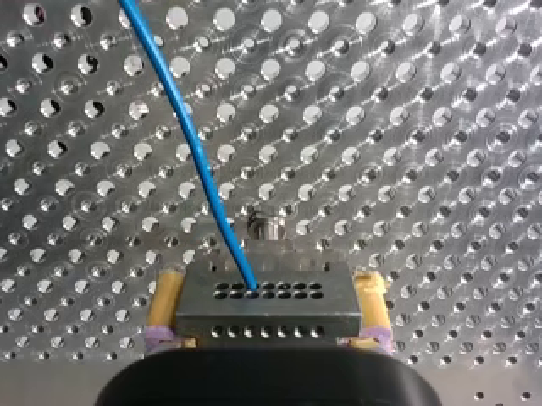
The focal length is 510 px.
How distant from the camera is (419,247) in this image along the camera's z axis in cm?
26.9

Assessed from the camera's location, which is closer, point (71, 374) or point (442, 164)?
point (442, 164)

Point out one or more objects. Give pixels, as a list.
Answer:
- grey metal connector (270,305)
- blue cable (190,137)

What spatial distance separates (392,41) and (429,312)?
0.496 feet

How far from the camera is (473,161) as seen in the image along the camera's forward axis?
0.25m

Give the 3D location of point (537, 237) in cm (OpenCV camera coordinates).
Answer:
(13.8, 1.8, 26.8)

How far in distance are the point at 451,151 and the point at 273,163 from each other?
0.278ft

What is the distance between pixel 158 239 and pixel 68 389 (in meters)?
0.13

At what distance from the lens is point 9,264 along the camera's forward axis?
26.9 centimetres

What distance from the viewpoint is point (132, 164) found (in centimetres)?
24.5

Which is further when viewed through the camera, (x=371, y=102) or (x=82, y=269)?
(x=82, y=269)

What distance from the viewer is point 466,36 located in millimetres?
222

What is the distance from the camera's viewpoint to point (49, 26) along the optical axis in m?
0.22

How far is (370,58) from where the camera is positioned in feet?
0.74

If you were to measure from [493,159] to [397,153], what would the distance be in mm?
46

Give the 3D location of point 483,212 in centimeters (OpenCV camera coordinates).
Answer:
(10.8, 0.5, 26.1)

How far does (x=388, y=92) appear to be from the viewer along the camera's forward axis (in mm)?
232

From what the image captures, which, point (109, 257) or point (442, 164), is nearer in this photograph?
point (442, 164)
